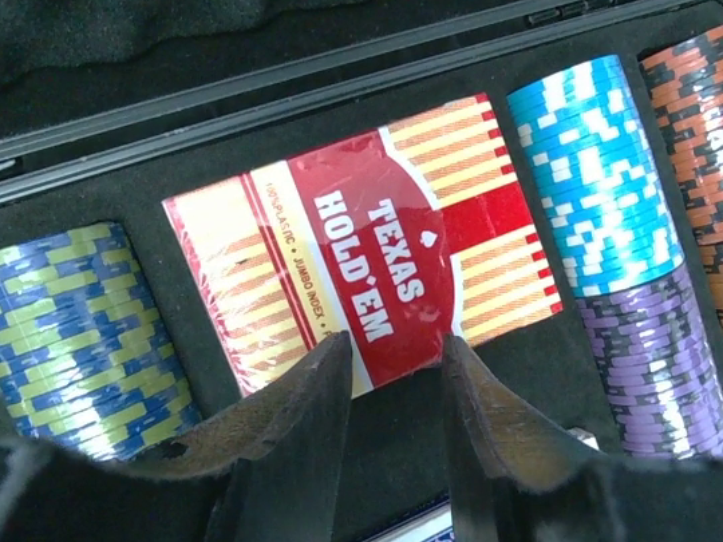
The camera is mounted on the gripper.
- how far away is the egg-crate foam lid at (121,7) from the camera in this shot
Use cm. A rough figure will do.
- It's roughly 15 cm from the lens.
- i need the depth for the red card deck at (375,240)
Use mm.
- Close to 157 mm.
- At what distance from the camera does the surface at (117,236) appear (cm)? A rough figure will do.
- The camera is 15 cm from the surface at (117,236).
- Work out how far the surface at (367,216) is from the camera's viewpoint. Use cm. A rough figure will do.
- Its depth is about 16 cm.
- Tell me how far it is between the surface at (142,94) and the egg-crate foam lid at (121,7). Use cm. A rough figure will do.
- Around 2 cm, point to point.
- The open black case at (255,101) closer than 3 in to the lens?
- no
